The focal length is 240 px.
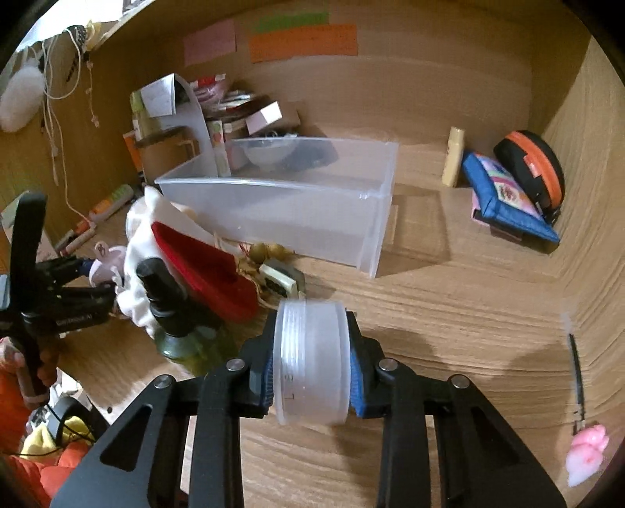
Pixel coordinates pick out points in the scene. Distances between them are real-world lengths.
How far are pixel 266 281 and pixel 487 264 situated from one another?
8.80 inches

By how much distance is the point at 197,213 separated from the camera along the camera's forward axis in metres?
0.26

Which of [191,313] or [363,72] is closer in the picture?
[191,313]

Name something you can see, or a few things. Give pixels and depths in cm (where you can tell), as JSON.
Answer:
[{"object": "clear plastic bin", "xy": [281, 207]}, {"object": "blue pouch", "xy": [508, 195], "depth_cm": 20.2}, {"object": "clear round plastic jar", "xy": [311, 364]}, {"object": "orange-black case", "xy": [535, 168]}, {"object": "green bottle", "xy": [184, 336], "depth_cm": 10.7}]

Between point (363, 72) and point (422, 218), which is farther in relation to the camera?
point (363, 72)

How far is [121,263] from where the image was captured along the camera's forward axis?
0.593 feet

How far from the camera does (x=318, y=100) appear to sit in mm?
370

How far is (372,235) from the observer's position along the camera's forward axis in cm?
18.1

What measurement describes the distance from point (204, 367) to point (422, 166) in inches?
17.31

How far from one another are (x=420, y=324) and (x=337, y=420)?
112 millimetres

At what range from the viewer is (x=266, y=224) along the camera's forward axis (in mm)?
222

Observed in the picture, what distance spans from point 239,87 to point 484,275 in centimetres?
52.3

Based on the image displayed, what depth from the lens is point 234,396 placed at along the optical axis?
0.211 ft

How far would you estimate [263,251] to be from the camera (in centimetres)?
21.7

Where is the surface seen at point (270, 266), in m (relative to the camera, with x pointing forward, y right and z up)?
(0.185, -0.029, -0.005)

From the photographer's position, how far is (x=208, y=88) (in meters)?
0.33

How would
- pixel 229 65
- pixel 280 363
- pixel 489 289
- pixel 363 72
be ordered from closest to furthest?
pixel 280 363 → pixel 489 289 → pixel 363 72 → pixel 229 65

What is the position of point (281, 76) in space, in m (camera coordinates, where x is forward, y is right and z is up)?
(0.354, -0.050, 0.343)
